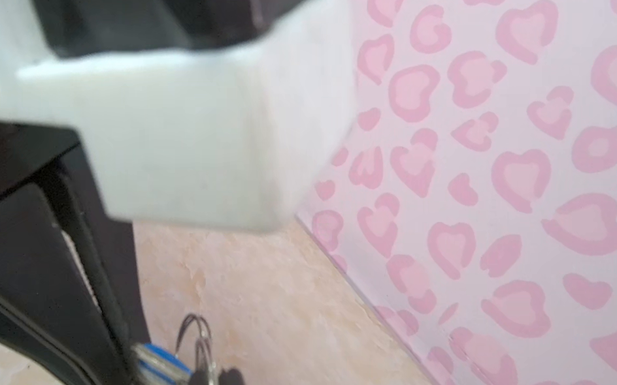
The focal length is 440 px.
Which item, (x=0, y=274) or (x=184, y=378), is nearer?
(x=0, y=274)

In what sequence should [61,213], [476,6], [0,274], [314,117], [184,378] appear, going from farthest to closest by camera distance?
[476,6] > [184,378] > [61,213] > [0,274] > [314,117]

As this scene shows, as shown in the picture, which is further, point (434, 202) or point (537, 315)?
point (434, 202)

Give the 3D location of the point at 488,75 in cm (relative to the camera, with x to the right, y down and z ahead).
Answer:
(20.2, -13.3, 56.4)

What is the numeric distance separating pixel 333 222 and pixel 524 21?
0.345 metres

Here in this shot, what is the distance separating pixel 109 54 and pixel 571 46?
0.569 meters

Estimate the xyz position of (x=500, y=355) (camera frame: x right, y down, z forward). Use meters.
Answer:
(0.204, 0.167, 0.575)

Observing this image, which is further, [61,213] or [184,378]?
[184,378]

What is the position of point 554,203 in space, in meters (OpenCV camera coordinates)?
(0.247, 0.005, 0.534)

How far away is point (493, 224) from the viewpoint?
570mm

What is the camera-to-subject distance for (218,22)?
0.121 feet

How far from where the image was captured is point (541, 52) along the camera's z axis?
0.532 m

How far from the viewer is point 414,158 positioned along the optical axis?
62.4 cm

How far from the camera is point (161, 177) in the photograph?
0.048 m

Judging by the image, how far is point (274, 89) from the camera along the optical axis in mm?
42

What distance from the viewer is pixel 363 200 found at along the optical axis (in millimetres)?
673

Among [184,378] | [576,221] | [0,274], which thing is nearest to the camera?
[0,274]

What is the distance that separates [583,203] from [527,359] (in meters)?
0.169

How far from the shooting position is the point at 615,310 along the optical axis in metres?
0.510

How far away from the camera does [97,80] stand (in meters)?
0.043

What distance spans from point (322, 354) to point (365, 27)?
42.3cm

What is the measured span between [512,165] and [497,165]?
1.5 cm
